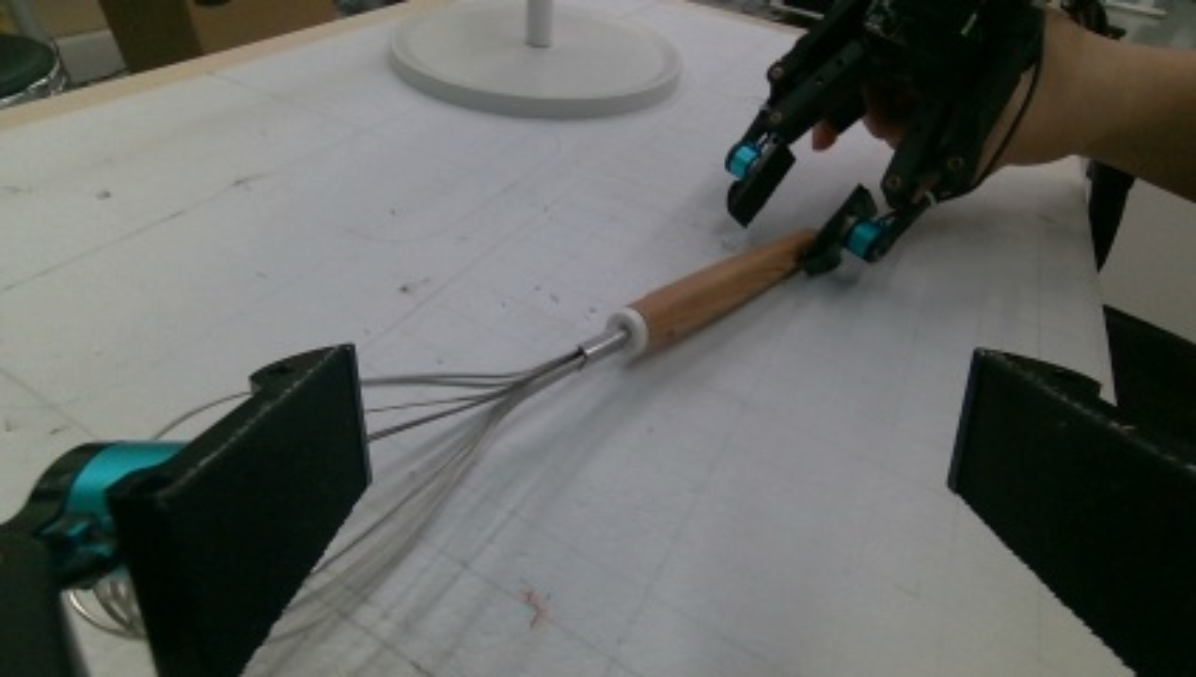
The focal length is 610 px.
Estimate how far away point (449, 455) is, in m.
0.187
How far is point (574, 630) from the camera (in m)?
0.151
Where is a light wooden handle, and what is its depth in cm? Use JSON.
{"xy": [686, 303], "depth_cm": 23.4}
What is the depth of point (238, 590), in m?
0.065
